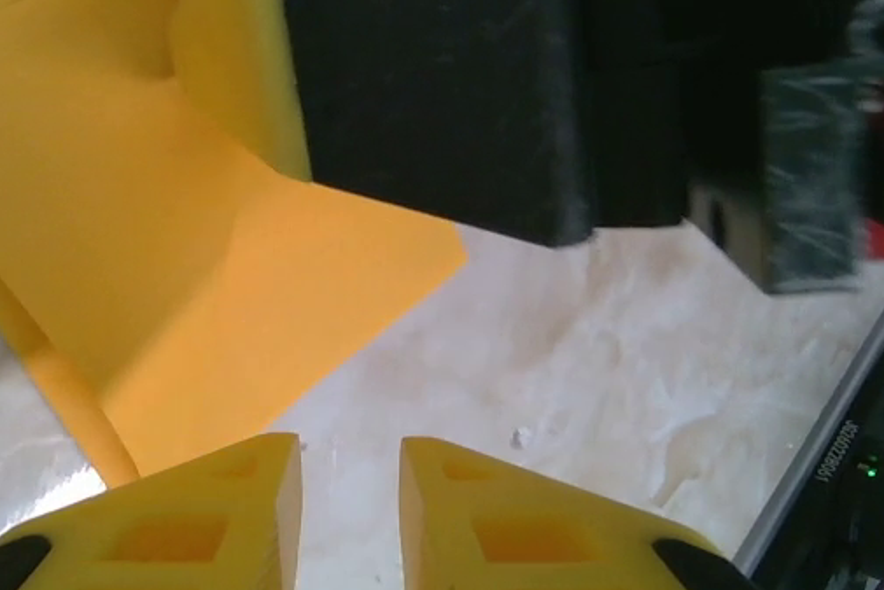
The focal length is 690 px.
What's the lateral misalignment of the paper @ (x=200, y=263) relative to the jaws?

Estimate: 2.8 centimetres to the left.

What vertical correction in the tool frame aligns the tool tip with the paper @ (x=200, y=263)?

Go 0.7 centimetres up.

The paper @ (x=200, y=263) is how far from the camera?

The camera is 13.0 centimetres from the paper @ (x=200, y=263).

